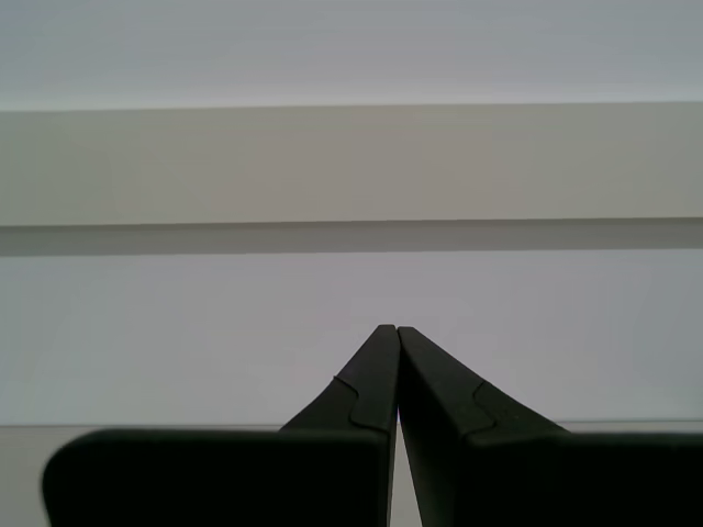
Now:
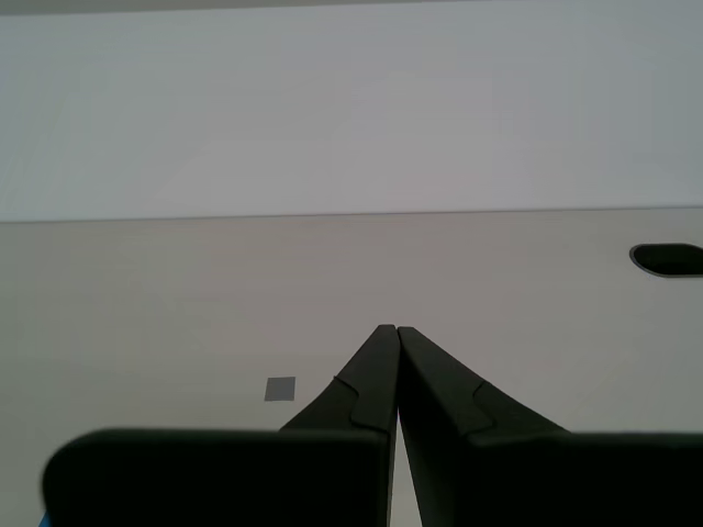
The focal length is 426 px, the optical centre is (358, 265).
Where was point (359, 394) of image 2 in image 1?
on the gripper
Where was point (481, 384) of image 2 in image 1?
on the gripper
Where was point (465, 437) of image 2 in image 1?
on the gripper
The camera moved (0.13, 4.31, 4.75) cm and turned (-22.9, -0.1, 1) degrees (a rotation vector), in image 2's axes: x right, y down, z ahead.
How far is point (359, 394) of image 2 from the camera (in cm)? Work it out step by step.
Same point in image 1: it moves with the camera, so can't triangulate
Depth by eye ≈ 6.7 cm
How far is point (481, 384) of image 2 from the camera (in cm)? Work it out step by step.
Same point in image 1: it moves with the camera, so can't triangulate
Depth by eye ≈ 7.2 cm
